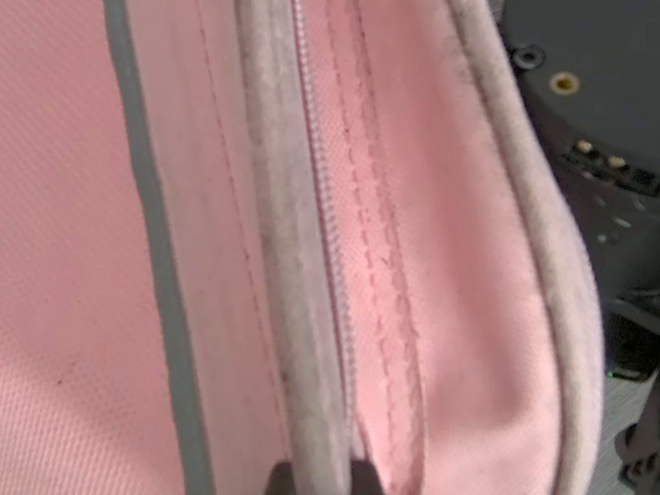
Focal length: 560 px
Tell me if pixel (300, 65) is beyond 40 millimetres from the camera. yes
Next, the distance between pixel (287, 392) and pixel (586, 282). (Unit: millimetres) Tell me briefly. The vector from pixel (287, 392) to pixel (586, 282) has a length of 52 millimetres.
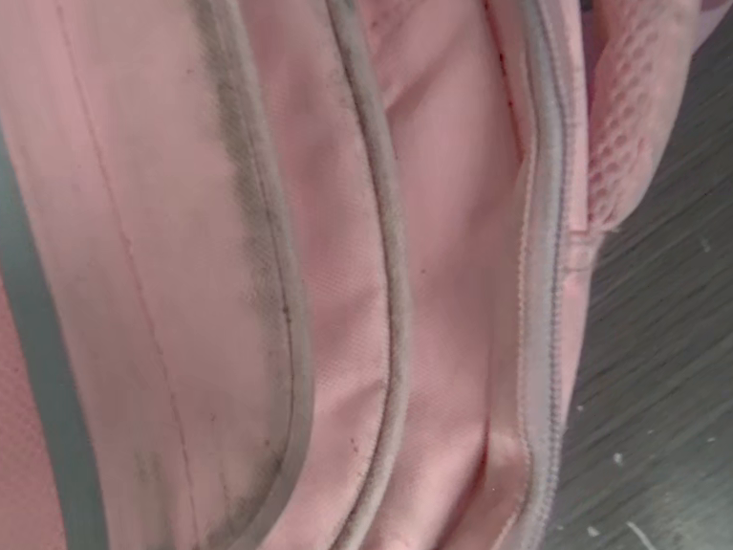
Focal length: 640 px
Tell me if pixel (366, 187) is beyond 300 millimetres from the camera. no
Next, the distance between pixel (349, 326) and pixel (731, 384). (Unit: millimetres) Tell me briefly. The vector from pixel (349, 326) to pixel (731, 384) has a length of 134 millimetres.
